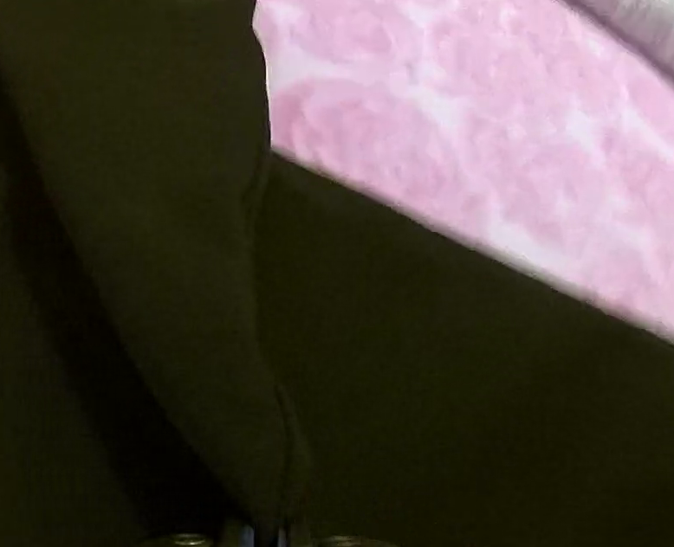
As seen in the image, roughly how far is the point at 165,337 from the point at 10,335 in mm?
47

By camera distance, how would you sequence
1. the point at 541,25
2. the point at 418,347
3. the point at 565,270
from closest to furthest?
1. the point at 418,347
2. the point at 565,270
3. the point at 541,25

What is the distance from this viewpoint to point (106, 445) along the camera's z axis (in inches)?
6.14

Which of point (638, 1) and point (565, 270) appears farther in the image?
point (638, 1)

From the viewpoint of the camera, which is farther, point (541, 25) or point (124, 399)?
point (541, 25)

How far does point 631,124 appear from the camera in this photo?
484 millimetres

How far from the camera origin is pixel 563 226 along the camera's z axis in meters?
0.34

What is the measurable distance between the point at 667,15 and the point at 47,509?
29.95 inches

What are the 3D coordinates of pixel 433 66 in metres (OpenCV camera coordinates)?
(0.063, -0.134, 0.395)

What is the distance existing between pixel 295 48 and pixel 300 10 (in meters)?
0.05

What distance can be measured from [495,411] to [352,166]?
0.14 meters

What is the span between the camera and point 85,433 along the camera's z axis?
155 millimetres

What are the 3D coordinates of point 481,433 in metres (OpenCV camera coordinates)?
(0.049, 0.052, 0.206)

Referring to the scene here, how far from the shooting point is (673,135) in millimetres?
518

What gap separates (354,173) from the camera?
292mm

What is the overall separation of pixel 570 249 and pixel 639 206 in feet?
0.36

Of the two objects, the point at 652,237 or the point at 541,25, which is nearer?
the point at 652,237

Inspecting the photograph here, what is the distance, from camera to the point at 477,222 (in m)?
0.31

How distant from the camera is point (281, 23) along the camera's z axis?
0.36 metres

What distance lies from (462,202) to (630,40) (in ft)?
1.66

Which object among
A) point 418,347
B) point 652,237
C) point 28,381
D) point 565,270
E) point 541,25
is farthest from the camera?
point 541,25

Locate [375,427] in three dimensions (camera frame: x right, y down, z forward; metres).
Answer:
(0.012, 0.047, 0.193)

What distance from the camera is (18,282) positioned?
0.17 meters
